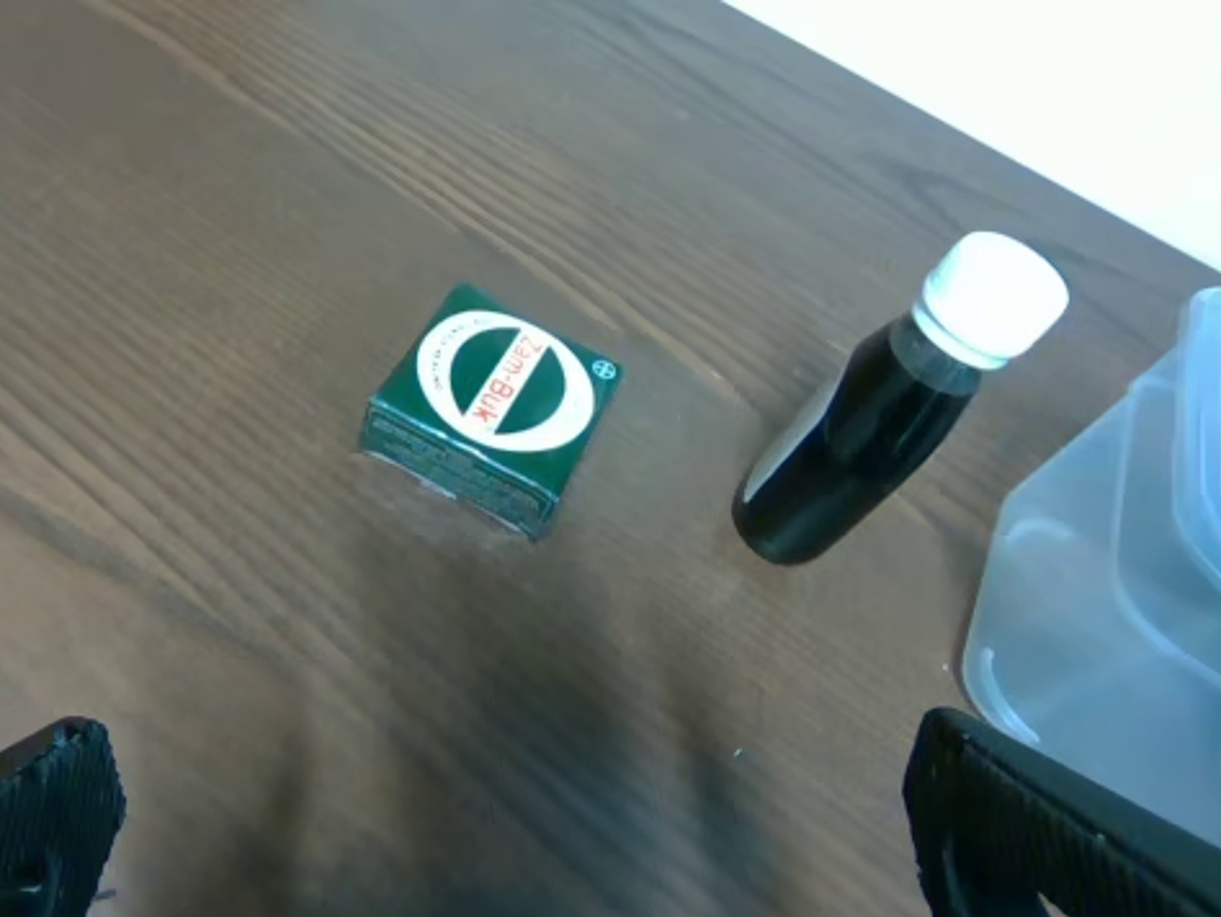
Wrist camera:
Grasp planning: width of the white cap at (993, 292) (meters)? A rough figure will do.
0.03 meters
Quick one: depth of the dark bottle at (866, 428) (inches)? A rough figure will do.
9 inches
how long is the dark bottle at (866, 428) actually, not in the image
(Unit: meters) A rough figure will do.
0.11 meters
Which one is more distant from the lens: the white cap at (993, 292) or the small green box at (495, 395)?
the small green box
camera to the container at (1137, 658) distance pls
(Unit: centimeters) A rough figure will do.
22 centimeters
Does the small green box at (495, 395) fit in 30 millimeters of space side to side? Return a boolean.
false
